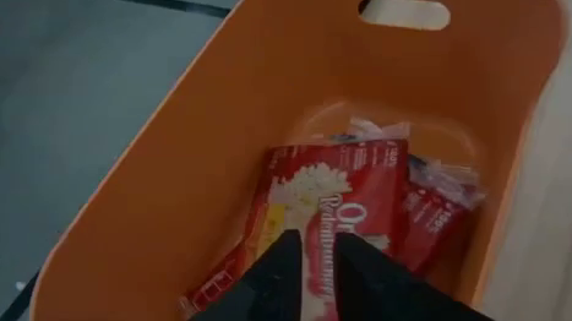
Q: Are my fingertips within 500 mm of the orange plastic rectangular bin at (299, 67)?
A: yes
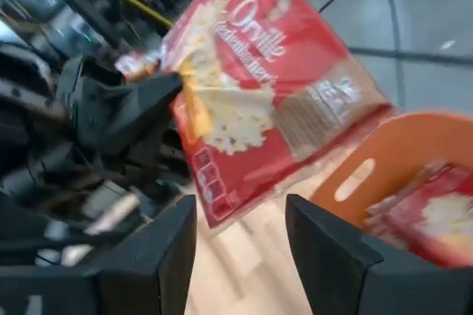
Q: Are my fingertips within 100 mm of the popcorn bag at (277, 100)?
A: yes
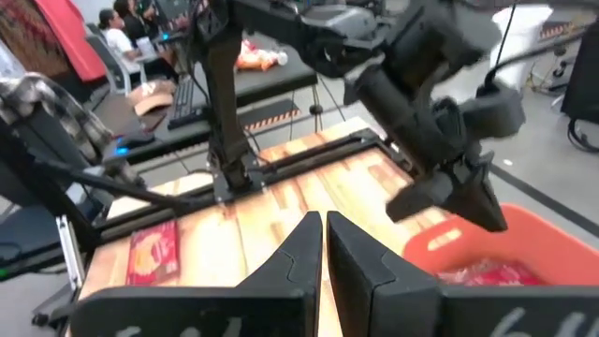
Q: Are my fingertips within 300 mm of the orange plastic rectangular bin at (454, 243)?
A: no
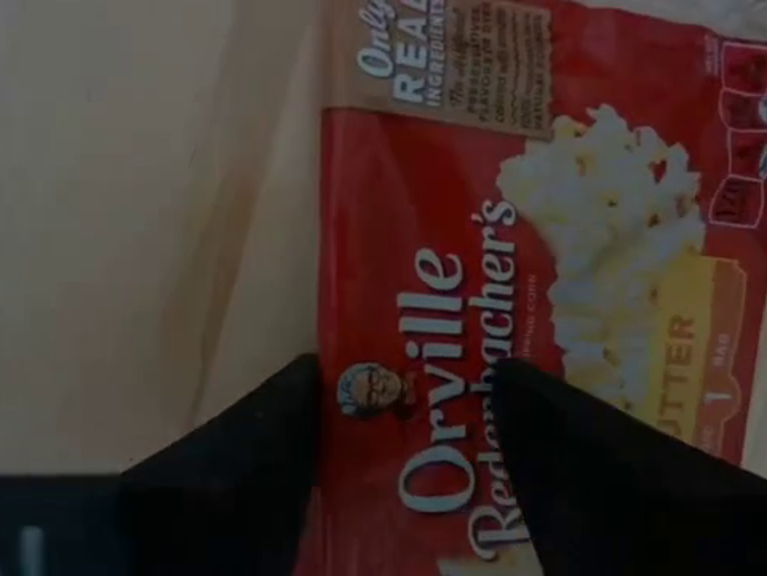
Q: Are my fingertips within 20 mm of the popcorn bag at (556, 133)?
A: no
